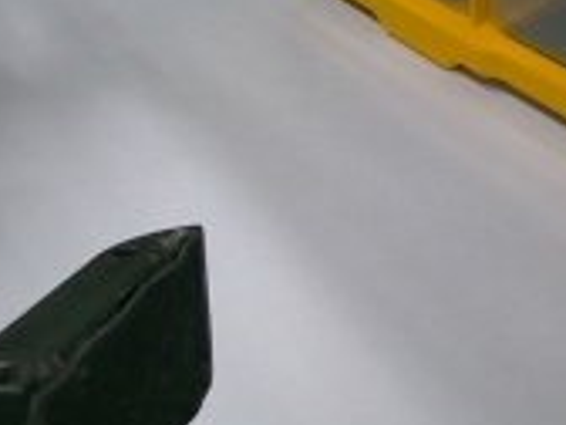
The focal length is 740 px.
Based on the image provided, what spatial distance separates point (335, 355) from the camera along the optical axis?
24.4 cm

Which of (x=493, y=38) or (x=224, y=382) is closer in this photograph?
(x=224, y=382)

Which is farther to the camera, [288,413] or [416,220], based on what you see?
[416,220]

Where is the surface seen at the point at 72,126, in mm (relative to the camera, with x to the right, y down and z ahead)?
(-96, -41, 374)

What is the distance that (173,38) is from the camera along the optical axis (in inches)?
16.38

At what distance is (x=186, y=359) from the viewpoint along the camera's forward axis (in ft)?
0.297

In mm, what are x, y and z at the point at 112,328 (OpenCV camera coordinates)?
(-16, 11, 75)

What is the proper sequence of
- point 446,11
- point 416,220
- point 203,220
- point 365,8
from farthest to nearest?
point 365,8
point 446,11
point 203,220
point 416,220

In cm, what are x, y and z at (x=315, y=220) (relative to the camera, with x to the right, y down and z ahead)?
(1.4, 0.3, 29.1)

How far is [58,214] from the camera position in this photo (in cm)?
32.9

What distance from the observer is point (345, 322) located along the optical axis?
253 millimetres

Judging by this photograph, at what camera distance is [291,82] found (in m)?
0.365

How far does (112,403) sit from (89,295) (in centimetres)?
1.1

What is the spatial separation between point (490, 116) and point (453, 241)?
76mm

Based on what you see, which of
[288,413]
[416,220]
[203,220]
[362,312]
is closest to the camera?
[288,413]

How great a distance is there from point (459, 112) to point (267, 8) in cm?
15.1

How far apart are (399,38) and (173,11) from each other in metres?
0.140

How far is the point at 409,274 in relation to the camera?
0.260 metres

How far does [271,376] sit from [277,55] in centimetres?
19.4

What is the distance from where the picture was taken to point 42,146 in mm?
366

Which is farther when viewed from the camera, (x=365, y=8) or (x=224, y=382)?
(x=365, y=8)

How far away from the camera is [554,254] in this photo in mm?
250

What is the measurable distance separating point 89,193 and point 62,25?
15.7 centimetres
